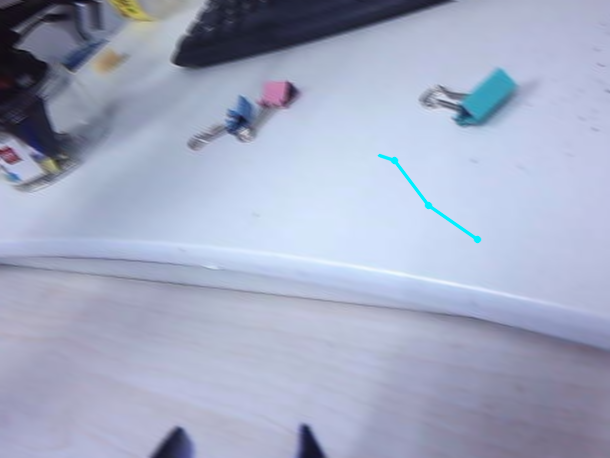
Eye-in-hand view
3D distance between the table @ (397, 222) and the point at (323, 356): 0.085 m.
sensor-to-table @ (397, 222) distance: 0.244 m.
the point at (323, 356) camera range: 0.290 m.
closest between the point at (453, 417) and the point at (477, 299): The point at (477, 299).
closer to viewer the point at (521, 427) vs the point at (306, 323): The point at (521, 427).
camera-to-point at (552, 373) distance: 0.231 m.
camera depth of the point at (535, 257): 0.200 m.
